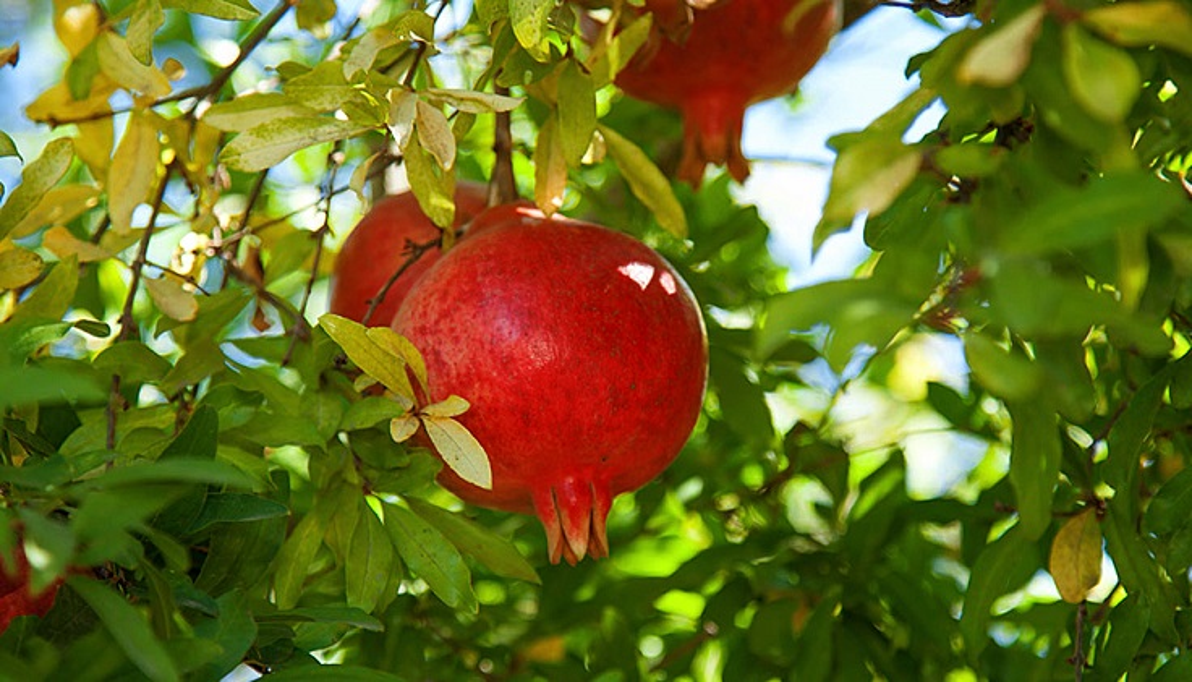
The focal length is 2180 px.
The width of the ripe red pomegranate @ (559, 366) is 0.081 m.
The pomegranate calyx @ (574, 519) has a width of 0.020 m.
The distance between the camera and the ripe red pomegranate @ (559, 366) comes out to 0.616 m.
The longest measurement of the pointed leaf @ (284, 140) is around 0.044 m.
